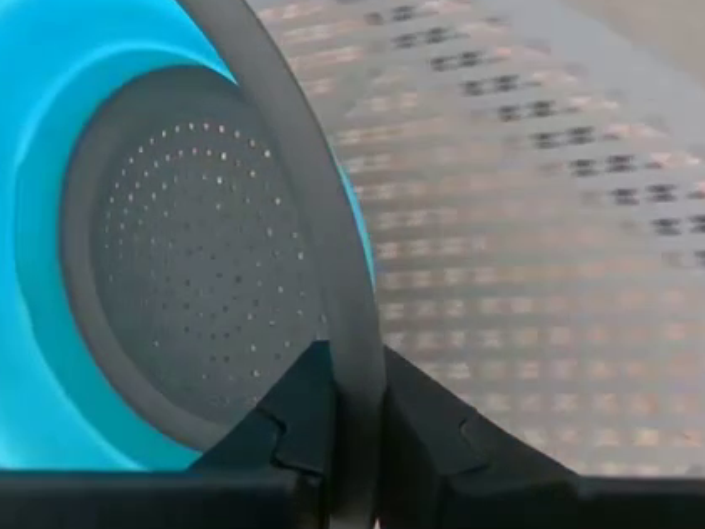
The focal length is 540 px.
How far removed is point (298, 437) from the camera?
0.07m

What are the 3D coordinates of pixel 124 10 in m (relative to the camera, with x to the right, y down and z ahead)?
(-0.059, -0.066, 0.138)

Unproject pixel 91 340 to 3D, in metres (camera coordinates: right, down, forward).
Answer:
(-0.088, 0.026, 0.178)

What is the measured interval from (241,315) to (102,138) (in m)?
0.07

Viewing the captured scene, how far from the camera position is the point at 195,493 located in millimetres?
34

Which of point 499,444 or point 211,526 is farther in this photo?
point 499,444

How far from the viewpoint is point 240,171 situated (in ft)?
0.49

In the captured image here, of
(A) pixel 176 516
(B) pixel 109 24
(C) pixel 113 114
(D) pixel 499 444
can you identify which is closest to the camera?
(A) pixel 176 516

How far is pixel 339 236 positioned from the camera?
84 millimetres

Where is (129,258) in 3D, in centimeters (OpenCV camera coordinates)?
(-7.1, -0.2, 16.9)

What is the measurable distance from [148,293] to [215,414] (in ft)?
0.14

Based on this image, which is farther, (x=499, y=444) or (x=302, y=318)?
(x=302, y=318)

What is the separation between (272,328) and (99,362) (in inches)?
2.79

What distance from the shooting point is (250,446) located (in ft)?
0.21

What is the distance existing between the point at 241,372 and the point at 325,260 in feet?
0.27

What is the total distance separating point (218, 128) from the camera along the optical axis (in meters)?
0.15

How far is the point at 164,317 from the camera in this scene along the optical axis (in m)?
0.17

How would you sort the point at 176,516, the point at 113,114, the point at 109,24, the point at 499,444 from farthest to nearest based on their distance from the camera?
the point at 113,114 > the point at 109,24 > the point at 499,444 > the point at 176,516

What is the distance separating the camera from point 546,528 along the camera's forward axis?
0.04 metres

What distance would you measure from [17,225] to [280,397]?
14.4 cm

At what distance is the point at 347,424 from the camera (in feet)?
0.28

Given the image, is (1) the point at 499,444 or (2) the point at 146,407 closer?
(1) the point at 499,444

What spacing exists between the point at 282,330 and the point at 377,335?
0.07m
